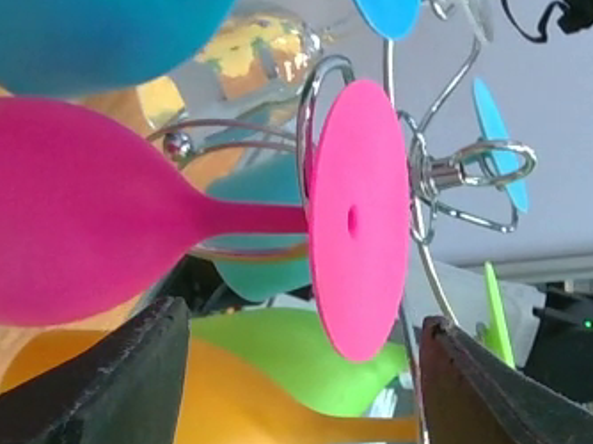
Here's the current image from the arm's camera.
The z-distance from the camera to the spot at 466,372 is 0.102m.
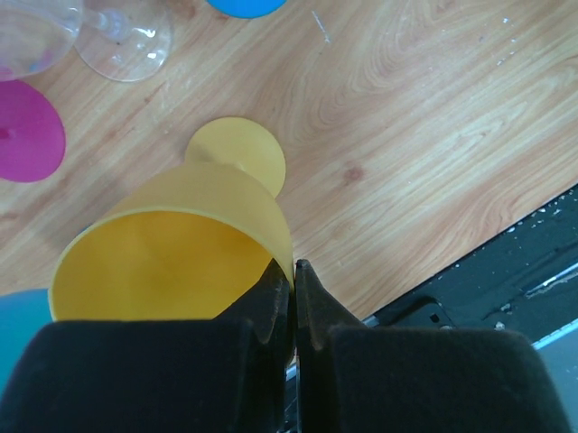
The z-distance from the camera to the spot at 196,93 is 0.247m.
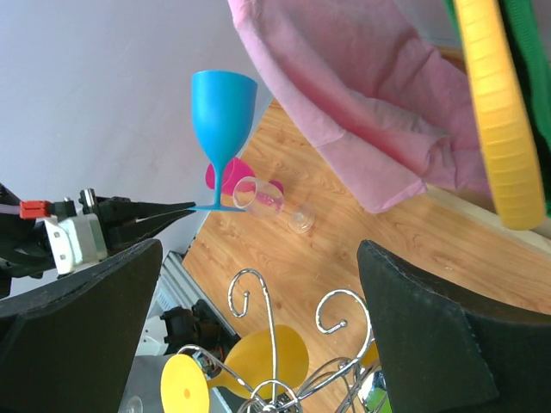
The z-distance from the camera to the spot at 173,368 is 0.340m.
